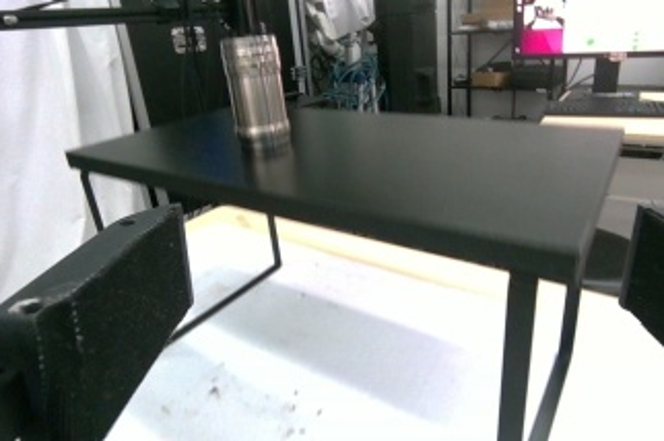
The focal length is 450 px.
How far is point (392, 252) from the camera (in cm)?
61.1
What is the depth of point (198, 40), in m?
2.039
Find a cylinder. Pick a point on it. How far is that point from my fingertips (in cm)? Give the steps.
Where the fingertips would meet: pixel (398, 218), depth ≈ 11.2 cm
Cylinder: pixel (252, 62), depth ≈ 31.6 cm
Ahead = object depth − fingertip depth = 31.6 − 11.2 = 20.4 cm
Right of the fingertips ≈ -8.7 cm
Down from the fingertips ≈ -9.8 cm
Total distance = √(ahead² + right² + down²) = √(20.4² + (-8.7)² + (-9.8)²) = 24.2 cm
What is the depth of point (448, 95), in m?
3.284
